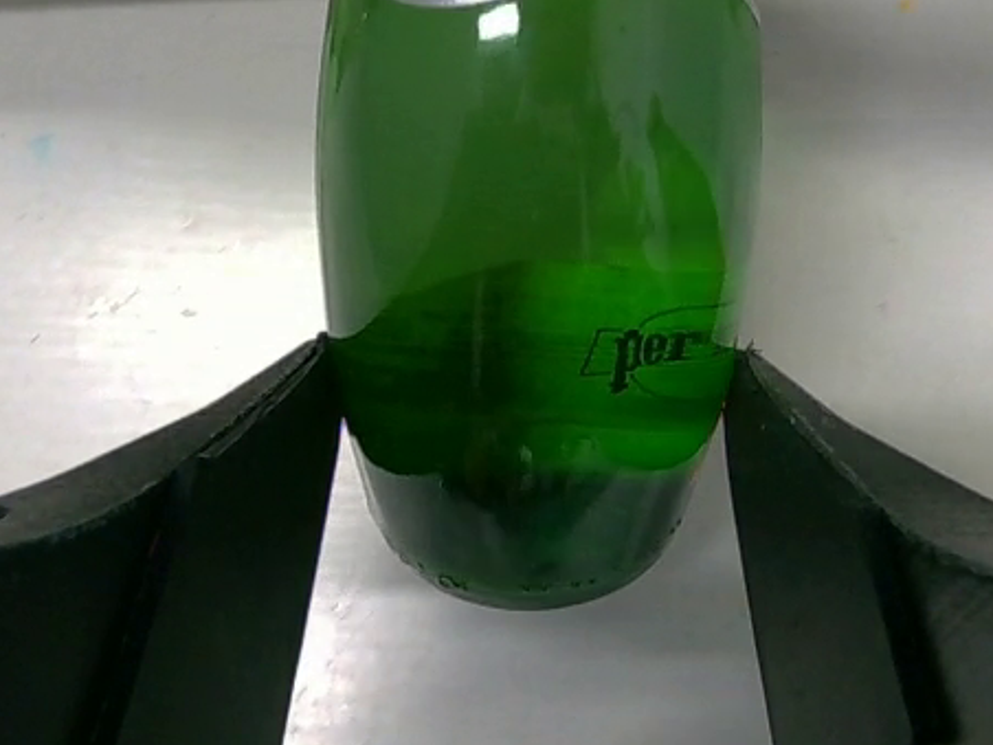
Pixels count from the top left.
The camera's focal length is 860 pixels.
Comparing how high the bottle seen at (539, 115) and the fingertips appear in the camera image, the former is higher.
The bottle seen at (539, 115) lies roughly 57 millimeters from the fingertips.
